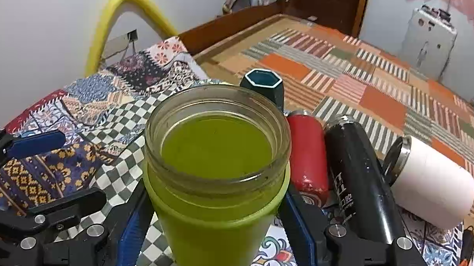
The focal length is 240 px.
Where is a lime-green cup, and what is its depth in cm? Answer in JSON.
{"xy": [215, 224], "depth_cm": 7.7}
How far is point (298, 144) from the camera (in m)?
0.244
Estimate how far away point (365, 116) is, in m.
0.642
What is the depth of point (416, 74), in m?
0.880
